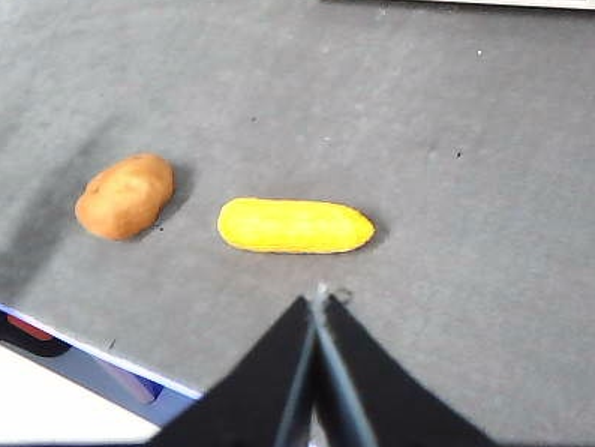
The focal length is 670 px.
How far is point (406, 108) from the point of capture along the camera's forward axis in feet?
1.964

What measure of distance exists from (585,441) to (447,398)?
0.284 feet

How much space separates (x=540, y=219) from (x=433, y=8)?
0.267 m

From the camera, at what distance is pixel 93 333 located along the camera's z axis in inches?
23.36

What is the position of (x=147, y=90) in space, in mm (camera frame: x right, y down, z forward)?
(-166, -147, 748)

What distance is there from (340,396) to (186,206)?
0.550m

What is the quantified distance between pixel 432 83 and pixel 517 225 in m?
0.171

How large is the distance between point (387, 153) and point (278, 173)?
10.3 cm

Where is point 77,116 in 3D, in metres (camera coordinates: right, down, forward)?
(-0.249, -0.122, 0.770)

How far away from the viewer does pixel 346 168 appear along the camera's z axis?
1.932 feet

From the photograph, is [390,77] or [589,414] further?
[390,77]

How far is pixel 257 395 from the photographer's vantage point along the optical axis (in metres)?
0.091

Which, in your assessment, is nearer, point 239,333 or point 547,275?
point 547,275

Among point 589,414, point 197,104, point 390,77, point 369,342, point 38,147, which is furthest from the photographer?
point 38,147

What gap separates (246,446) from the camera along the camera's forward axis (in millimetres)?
72

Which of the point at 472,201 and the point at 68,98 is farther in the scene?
the point at 68,98

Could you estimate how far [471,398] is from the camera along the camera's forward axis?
449 millimetres

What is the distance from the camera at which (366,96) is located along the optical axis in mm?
625

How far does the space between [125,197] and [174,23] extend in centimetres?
29.4

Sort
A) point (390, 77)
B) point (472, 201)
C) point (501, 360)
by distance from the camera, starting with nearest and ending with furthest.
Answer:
point (501, 360) → point (472, 201) → point (390, 77)

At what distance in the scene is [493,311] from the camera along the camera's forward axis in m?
0.473

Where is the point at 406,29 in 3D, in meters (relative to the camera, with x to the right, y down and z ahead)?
(0.108, -0.191, 0.652)

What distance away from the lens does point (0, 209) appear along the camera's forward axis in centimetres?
72.8
